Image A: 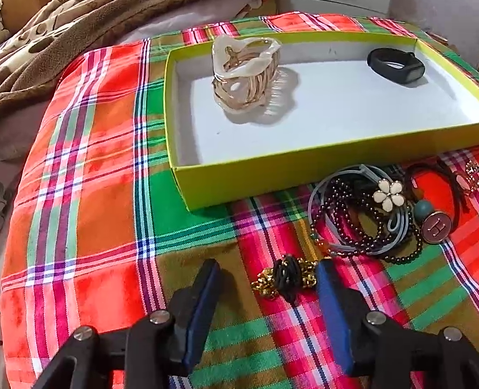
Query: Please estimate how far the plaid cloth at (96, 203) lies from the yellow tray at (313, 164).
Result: About 131 mm
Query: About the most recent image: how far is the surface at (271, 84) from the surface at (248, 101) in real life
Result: About 44 mm
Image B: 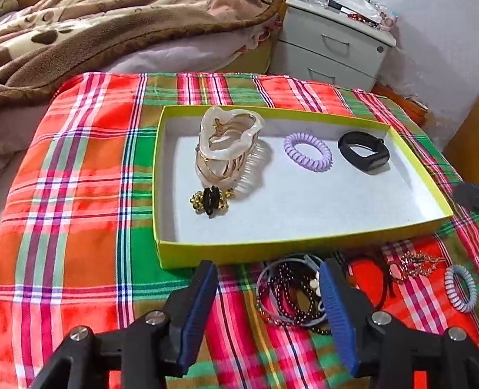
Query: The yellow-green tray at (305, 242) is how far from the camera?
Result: About 169 mm
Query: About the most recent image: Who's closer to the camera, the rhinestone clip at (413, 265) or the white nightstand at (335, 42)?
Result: The rhinestone clip
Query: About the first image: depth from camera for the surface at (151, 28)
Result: About 422 mm
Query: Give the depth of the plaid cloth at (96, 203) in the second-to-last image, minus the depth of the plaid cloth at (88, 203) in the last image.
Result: -39 mm
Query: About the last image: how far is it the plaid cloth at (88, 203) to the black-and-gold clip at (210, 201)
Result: About 100 mm
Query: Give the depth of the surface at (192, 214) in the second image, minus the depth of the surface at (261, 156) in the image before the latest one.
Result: 80 mm
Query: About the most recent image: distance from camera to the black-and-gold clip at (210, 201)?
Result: About 199 mm
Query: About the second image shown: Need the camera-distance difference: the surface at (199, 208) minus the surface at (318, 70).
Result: About -655 mm
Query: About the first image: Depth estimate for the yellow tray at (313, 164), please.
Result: About 133 mm
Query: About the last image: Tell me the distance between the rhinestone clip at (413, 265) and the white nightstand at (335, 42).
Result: About 828 mm
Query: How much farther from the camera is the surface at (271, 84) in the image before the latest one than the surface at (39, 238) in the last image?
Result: 46 mm
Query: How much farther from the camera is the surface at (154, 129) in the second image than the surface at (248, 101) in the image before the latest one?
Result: 85 mm
